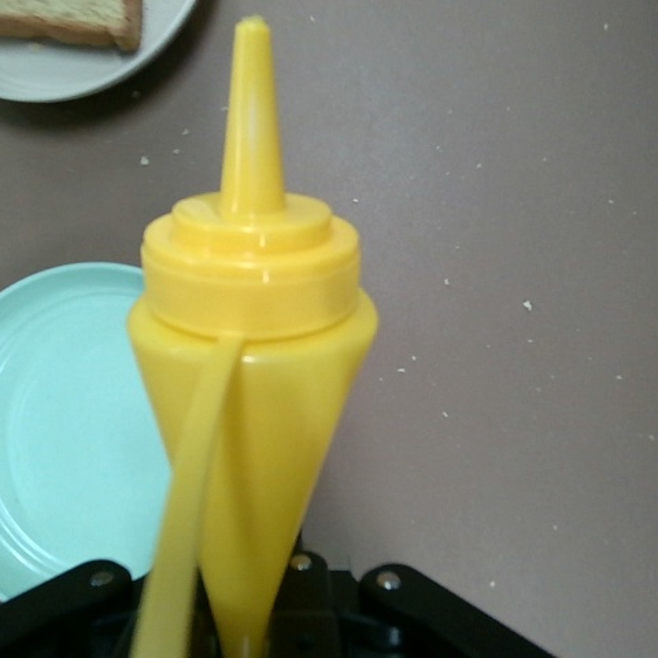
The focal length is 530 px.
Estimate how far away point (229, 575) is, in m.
0.100
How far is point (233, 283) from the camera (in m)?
0.074
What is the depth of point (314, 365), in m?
0.077
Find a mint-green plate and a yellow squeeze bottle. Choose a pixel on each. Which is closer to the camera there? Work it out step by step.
Mint-green plate: at (44, 465), depth ~ 31.0 cm
Yellow squeeze bottle: at (251, 261), depth ~ 7.6 cm
Depths: 7.6 < 31.0
Answer: yellow squeeze bottle
